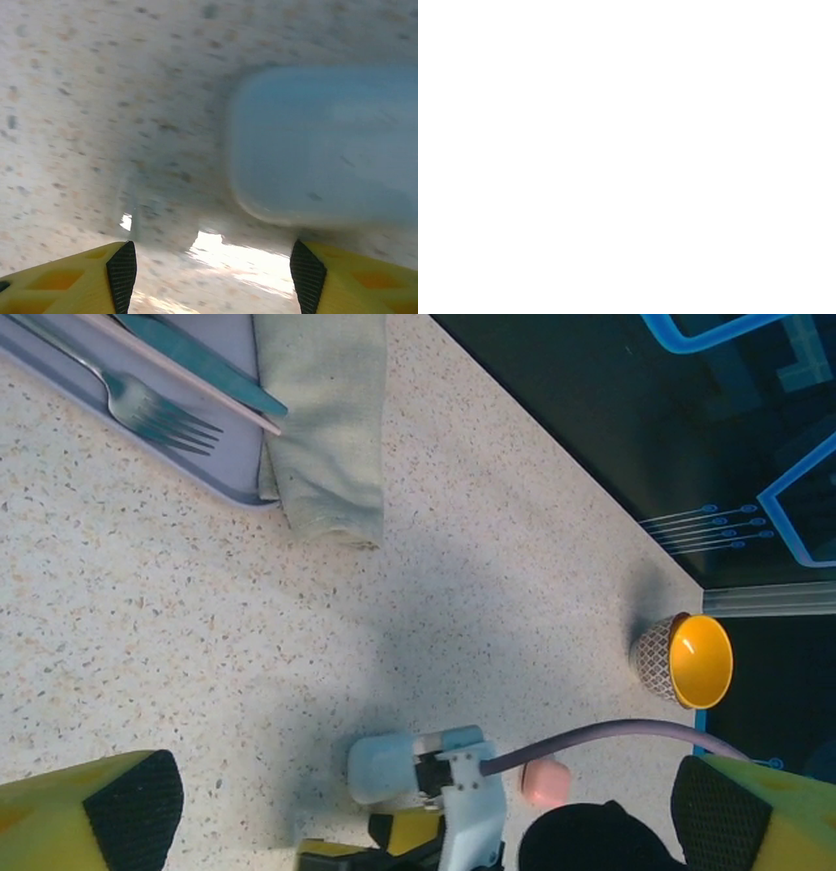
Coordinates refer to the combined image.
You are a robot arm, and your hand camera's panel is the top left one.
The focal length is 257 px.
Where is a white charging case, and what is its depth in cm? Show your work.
Location: (327, 144)
Endpoints: (322, 67), (322, 227)
Span in pixels = 227 - 67 = 160 px
Real span ≈ 5.3 cm
Depth = focal length × real span / span in pixels = 257 × 5.3 / 160 = 8.5 cm
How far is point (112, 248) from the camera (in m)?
0.08
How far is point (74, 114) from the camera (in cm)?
9.4
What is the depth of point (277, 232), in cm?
9.2
